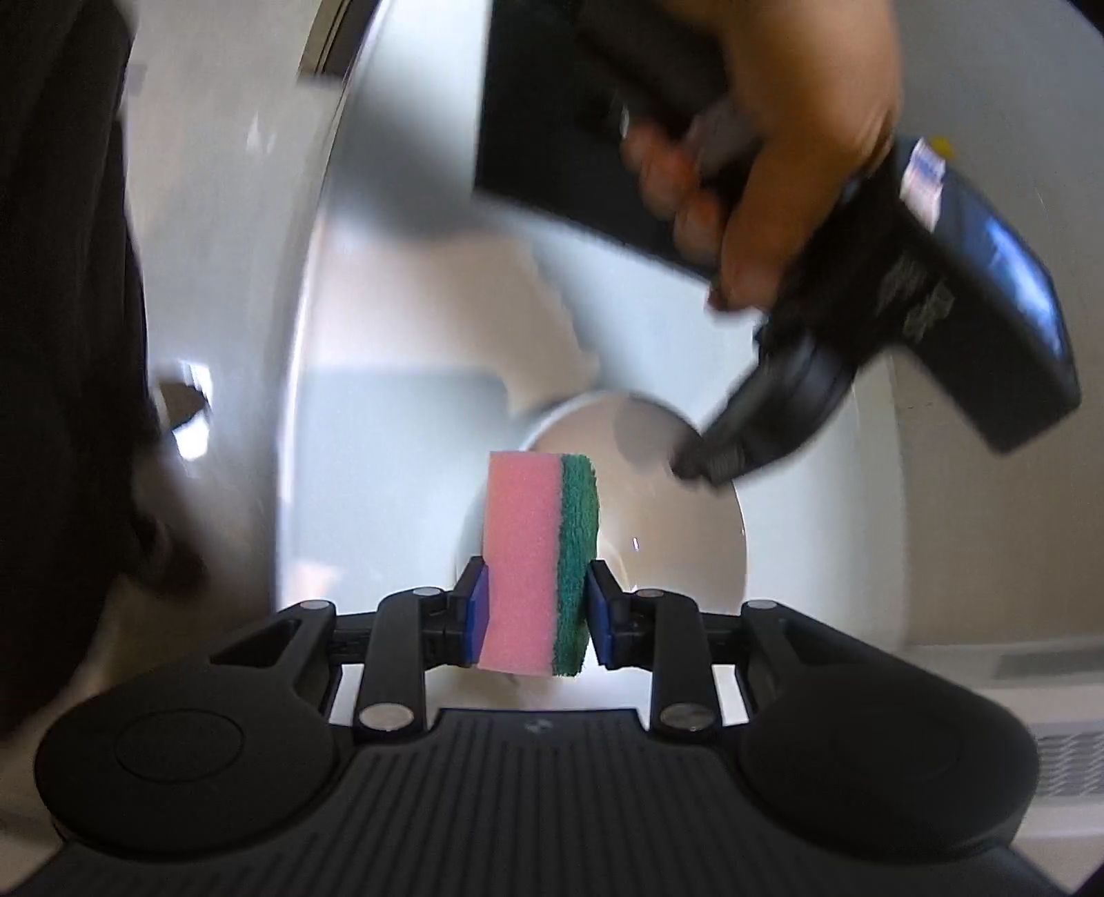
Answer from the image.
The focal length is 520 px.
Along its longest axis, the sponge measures 0.059 m.
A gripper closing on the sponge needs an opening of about 0.027 m.
